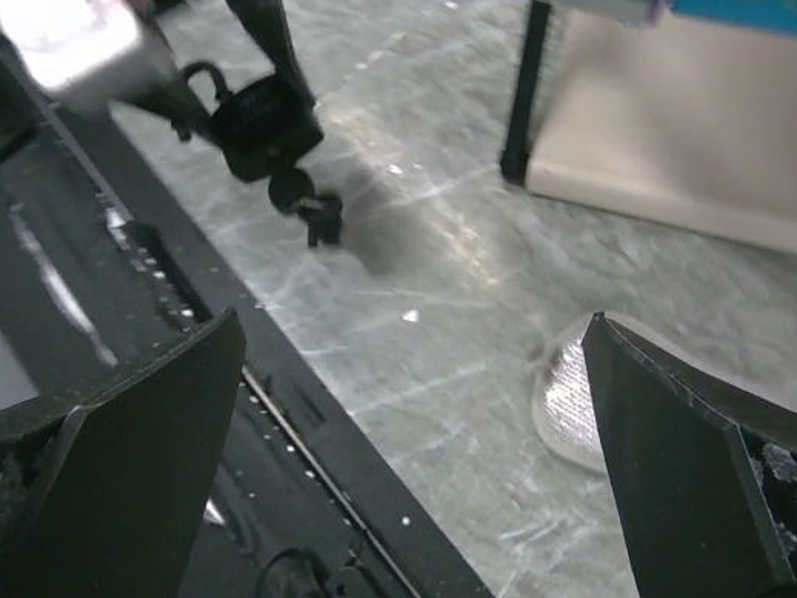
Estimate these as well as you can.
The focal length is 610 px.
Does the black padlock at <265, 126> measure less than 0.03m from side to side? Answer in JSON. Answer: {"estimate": false}
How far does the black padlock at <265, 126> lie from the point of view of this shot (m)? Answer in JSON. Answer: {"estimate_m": 0.338}
